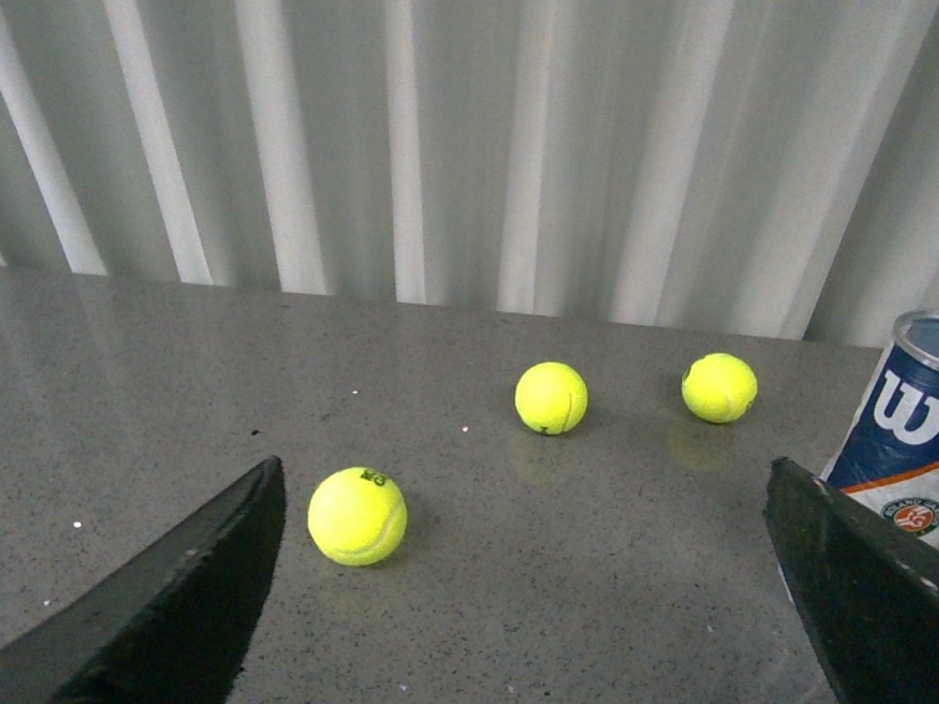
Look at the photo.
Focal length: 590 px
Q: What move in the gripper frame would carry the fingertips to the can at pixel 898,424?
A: right 21.9 centimeters; down 11.4 centimeters; forward 17.1 centimeters
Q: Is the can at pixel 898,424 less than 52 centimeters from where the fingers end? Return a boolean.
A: true
